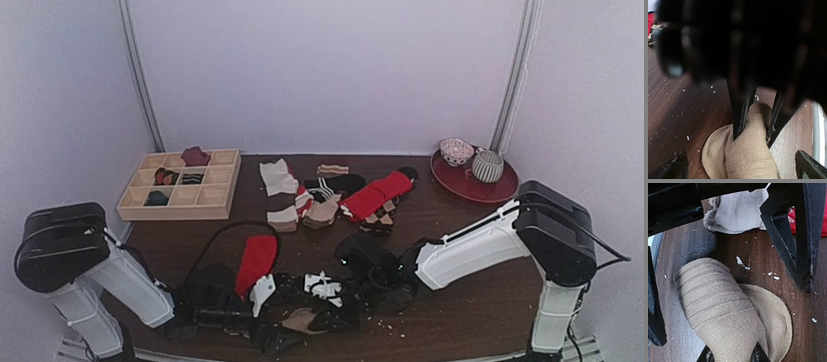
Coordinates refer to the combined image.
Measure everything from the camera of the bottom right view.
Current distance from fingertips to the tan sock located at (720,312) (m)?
0.039
